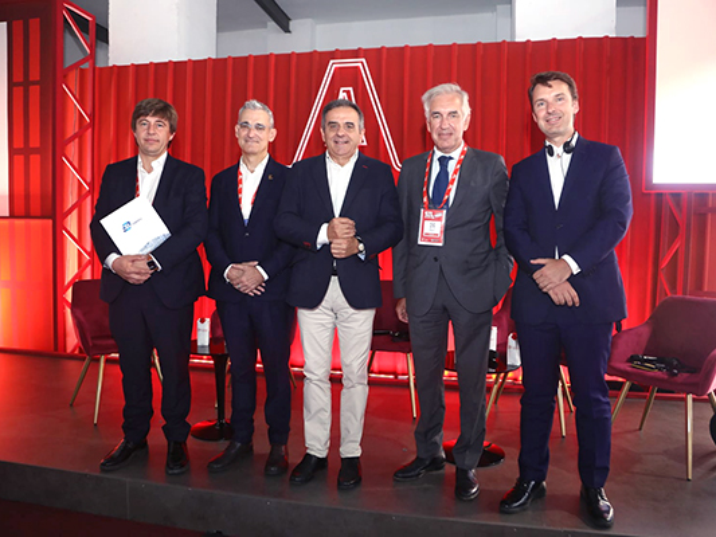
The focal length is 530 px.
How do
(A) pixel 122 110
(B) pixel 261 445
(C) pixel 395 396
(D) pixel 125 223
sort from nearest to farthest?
1. (D) pixel 125 223
2. (B) pixel 261 445
3. (C) pixel 395 396
4. (A) pixel 122 110

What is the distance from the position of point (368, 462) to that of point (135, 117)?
2.08 meters

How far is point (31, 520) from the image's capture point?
2.55 metres

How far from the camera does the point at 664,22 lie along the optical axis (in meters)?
3.68

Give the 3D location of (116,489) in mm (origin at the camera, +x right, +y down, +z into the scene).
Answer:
(-1139, 1041, 2505)

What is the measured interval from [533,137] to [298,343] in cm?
266

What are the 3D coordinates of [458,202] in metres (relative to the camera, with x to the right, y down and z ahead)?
(0.45, -0.29, 2.35)

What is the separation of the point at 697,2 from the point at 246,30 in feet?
21.9

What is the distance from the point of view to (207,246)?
2.66 m

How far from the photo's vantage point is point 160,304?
2.54m

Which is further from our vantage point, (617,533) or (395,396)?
(395,396)

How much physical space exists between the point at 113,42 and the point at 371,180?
171 inches

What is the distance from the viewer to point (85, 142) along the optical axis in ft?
17.3

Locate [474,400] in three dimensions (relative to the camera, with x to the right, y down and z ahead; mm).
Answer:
(527, 597, 2396)

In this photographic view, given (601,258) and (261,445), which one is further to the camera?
(261,445)

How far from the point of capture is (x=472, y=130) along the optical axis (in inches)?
175

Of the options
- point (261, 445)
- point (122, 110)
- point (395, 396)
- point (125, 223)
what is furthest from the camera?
point (122, 110)

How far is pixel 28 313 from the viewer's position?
18.1ft

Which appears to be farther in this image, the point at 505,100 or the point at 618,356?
the point at 505,100

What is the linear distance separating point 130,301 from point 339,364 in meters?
2.44

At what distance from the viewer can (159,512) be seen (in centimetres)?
244

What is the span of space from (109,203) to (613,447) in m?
3.05

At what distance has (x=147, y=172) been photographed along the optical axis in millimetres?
2644
